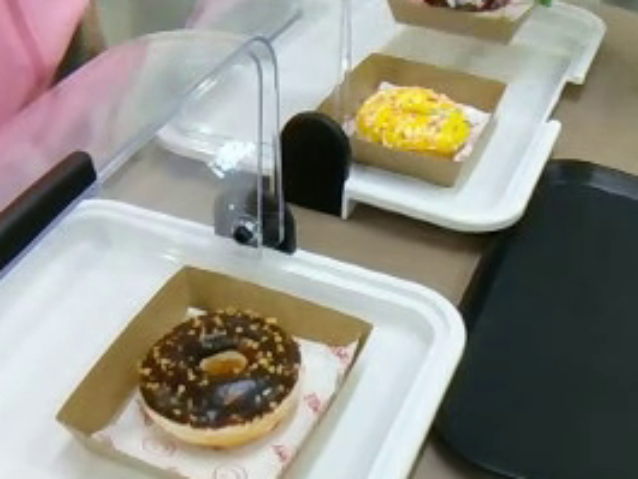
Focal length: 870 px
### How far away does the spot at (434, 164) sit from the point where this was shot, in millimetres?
677 mm.

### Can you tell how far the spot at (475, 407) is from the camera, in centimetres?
It's roughly 51.0 cm from the lens.

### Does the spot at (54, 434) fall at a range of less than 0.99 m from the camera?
Yep.

